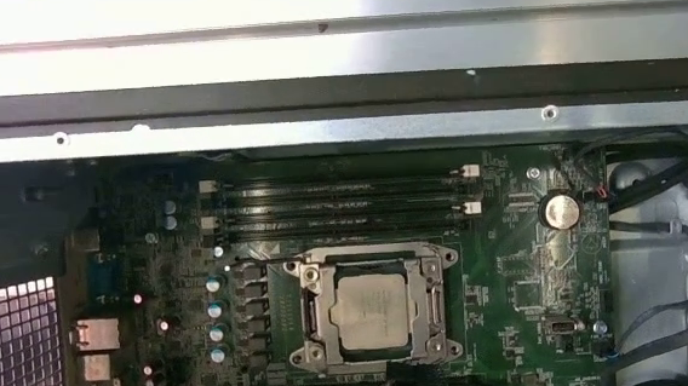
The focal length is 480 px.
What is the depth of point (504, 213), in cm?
28.7
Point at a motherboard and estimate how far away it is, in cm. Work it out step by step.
Position in the image: (258, 288)
Edges: (76, 325), (609, 291)
Size in pixels = sqrt((609 - 76)**2 + (325 - 291)**2) = 534 px
True size ~ 30.4 cm
Distance from the camera = focal length * true size / size in pixels = 480 * 30.4 / 534 = 27.3 cm
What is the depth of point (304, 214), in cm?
28.6
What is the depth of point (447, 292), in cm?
28.8
